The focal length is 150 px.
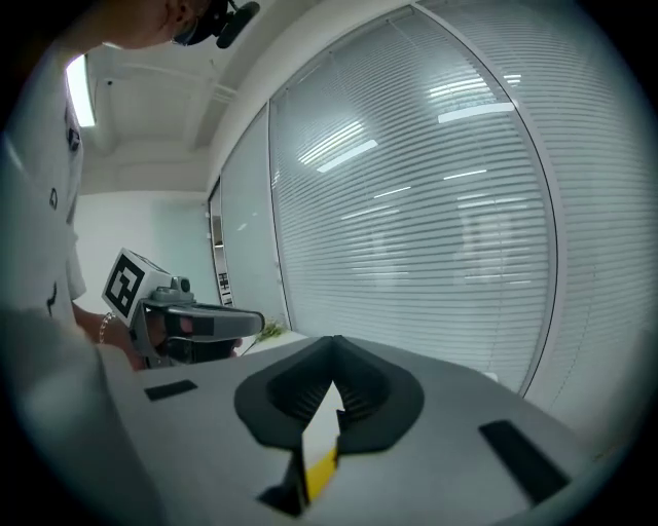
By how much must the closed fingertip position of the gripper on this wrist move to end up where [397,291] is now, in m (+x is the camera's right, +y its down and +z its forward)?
(0.236, 0.050, 0.396)

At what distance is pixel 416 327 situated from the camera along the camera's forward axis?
0.470m

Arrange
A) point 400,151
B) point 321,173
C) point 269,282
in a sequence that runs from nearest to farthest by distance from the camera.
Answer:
point 400,151
point 321,173
point 269,282

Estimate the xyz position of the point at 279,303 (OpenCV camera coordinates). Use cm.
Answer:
(-32.6, 27.1, 94.6)

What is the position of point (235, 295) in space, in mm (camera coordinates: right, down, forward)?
(-1021, 372, 1517)

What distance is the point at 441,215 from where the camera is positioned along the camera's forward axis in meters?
0.388

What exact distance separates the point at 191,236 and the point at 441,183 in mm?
3110

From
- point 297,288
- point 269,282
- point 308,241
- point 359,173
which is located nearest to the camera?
point 359,173

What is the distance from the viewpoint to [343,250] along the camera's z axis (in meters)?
0.617

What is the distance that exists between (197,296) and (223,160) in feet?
6.728

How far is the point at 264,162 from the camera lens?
89.7 cm

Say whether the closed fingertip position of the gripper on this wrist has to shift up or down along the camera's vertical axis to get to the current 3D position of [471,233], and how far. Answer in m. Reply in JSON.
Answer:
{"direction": "up", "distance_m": 0.129}

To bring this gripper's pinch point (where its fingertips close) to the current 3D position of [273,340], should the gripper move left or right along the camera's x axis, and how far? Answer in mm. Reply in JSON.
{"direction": "left", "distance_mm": 303}

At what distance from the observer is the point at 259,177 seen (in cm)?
95.4

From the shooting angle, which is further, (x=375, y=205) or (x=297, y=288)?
(x=297, y=288)

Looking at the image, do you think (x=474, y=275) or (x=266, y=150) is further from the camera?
(x=266, y=150)

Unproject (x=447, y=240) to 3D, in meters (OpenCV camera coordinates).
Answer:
(0.341, -0.059, 0.387)

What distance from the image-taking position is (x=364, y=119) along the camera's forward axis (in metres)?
0.469

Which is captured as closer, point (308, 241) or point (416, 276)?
point (416, 276)

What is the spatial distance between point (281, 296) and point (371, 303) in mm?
579

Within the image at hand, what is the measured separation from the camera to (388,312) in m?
0.532

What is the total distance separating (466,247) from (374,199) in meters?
0.325

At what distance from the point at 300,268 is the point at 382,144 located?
0.655 metres

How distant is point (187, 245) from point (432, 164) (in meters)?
3.085

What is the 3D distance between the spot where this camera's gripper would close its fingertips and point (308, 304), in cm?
71.4

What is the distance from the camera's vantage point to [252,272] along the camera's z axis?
45.41 inches

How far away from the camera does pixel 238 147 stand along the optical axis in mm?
1217
